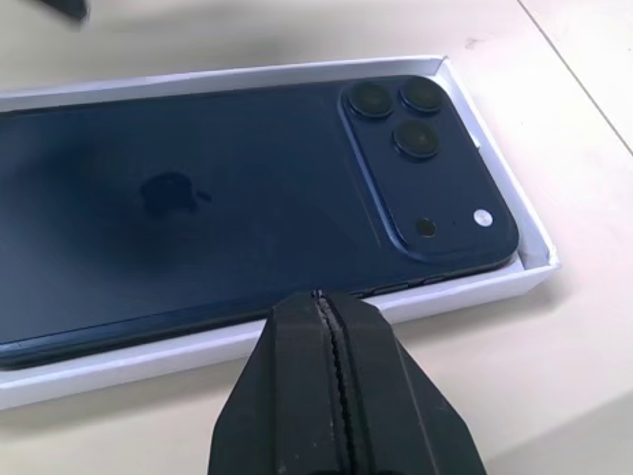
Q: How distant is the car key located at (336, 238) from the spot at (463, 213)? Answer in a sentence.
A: I'd need a view that shows the car key, and this one doesn't.
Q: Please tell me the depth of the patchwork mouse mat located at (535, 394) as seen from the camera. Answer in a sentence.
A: I can't answer that: there isn't a patchwork mouse mat in the photo.
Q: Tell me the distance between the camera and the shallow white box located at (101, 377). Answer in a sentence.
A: The camera sees the shallow white box located at (101, 377) at a depth of 12.8 cm.
